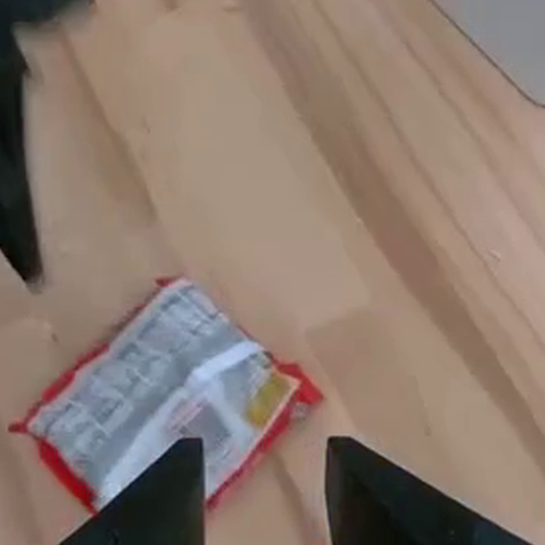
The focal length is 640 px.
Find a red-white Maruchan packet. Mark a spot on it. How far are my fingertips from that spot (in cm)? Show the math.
Where the fingertips would meet: at (272, 459), depth ≈ 10.9 cm
Red-white Maruchan packet: at (183, 379), depth ≈ 37.2 cm
Forward = object depth - fingertip depth = 37.2 - 10.9 = 26.3 cm
Right of the fingertips ≈ -2.6 cm
Down from the fingertips ≈ -0.2 cm
Distance = √(forward² + right² + down²) = √(26.3² + (-2.6)² + (-0.2)²) = 26.4 cm
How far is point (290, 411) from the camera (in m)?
0.37
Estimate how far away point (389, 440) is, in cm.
36.2
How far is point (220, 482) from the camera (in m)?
0.36
